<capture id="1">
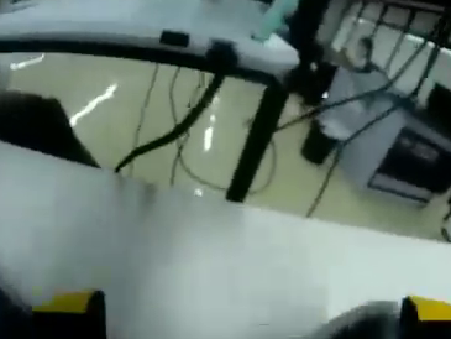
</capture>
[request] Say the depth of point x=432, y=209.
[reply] 1.91m
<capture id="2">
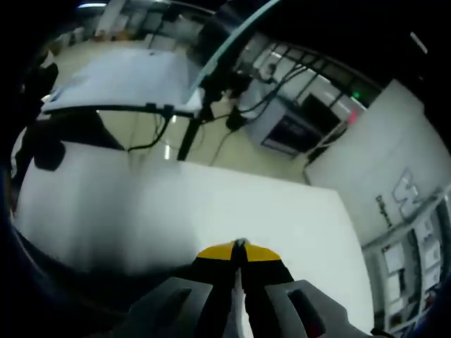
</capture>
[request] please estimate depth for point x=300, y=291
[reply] 0.05m
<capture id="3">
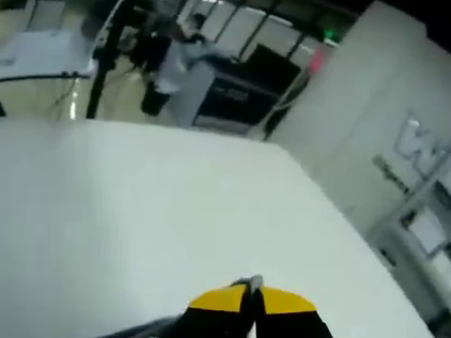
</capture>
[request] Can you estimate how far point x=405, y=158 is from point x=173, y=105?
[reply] 2.60m
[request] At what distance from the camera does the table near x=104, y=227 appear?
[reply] 0.30m
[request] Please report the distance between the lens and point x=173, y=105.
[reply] 2.41m
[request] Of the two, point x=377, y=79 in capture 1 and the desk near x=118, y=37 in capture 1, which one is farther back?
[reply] point x=377, y=79 in capture 1
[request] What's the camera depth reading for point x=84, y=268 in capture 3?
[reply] 0.23m
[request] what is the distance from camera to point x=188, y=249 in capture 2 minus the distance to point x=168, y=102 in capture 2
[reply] 0.03m
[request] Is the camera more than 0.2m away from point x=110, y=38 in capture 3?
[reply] yes
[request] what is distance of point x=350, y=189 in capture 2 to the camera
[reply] 1.83m
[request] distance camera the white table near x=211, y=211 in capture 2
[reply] 0.25m
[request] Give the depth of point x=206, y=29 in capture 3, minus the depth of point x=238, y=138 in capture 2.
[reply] 2.76m
